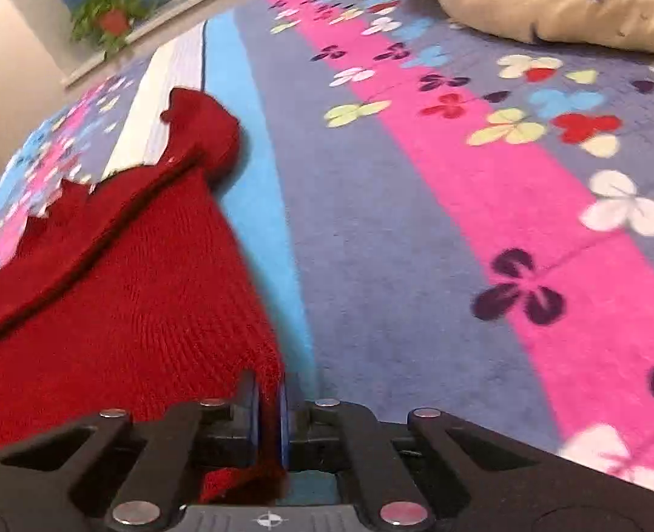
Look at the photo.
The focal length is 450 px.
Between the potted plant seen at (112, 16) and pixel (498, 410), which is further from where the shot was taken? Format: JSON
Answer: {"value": "potted plant seen at (112, 16)"}
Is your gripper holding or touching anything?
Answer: Yes, it seems to be gripping a piece of red knitted fabric.
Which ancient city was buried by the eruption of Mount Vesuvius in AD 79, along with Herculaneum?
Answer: Pompeii was buried by that eruption.
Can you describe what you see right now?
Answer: I see a red knitted garment by my gripper on a colourful striped, flower-patterned fabric surface, with part of a tan cushion-like object and a potted plant in the background.
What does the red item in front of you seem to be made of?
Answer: Ribbed knit fabric, perhaps wool
